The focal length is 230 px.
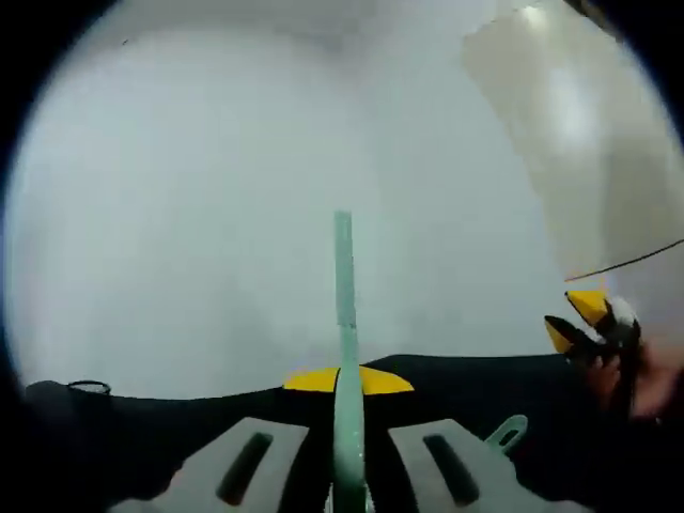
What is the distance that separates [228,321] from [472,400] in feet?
1.731

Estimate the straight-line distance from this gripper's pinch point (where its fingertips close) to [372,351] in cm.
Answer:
59.7

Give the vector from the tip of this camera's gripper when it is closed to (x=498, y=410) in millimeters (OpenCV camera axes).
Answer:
(212, 156, 87)

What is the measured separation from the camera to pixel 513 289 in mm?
407

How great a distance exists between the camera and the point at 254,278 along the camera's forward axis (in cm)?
52.6

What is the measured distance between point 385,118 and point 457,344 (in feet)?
2.606

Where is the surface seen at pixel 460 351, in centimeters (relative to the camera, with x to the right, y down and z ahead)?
(29.7, 23.5, 51.8)

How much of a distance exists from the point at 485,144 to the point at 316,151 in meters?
0.540

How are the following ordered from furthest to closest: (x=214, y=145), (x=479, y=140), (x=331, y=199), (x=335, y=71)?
(x=335, y=71) > (x=331, y=199) > (x=214, y=145) > (x=479, y=140)

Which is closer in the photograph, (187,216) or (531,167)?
(531,167)

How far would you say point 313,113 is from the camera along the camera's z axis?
73.6cm

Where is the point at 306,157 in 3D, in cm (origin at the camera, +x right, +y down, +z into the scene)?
(-14.1, -34.9, 68.0)

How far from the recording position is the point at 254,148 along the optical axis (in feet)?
1.907

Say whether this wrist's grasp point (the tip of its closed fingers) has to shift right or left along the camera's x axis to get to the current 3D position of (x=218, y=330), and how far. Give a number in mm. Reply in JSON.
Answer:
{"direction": "left", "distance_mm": 302}

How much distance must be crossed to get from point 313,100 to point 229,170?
50.7 cm

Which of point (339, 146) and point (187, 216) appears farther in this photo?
point (339, 146)

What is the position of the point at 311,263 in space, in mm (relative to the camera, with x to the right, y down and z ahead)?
(-104, 1, 622)

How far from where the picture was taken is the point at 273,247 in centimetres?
56.8

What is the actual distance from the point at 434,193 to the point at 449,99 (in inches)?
11.99

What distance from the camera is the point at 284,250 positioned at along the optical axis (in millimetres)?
585

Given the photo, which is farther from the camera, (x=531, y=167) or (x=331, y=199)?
(x=331, y=199)

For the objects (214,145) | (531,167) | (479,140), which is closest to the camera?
(531,167)

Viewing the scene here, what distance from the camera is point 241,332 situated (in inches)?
18.80

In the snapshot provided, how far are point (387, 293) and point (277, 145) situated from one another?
608 mm

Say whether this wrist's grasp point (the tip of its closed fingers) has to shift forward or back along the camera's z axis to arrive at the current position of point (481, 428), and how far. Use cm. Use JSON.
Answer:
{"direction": "forward", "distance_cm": 6.6}

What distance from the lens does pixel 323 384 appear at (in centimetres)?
8.6

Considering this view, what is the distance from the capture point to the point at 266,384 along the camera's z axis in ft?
1.572
